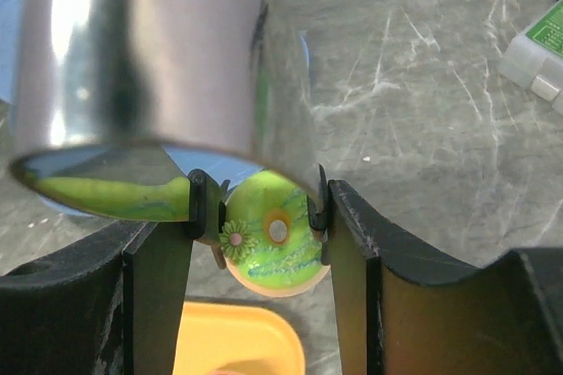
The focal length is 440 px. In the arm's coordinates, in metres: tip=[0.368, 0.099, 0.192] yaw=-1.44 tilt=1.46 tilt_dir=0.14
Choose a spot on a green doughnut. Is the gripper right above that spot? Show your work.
Green doughnut: at (280, 266)
Spot straight below the gripper: (263, 189)
Gap right in the picture ≈ 0.006 m
Gap up in the picture ≈ -0.026 m
Picture right, in the arm's axes = (cos(yaw), sin(yaw)) = (cos(-1.44), sin(-1.44)) = (0.130, -0.991)
Picture up, in the arm's axes = (-sin(yaw), cos(yaw)) = (0.991, 0.130)
Move = gap right × picture right + gap up × picture up = 0.006 × (0.130, -0.991) + (-0.026) × (0.991, 0.130) = (-0.025, -0.009) m
Goal = tip + move = (0.368, 0.099) + (-0.025, -0.009) = (0.343, 0.090) m
Distance to move = √((-0.025)² + (-0.009)²) = 0.027 m
Lined up (within 0.02 m)? 0.027 ≥ 0.02, so no
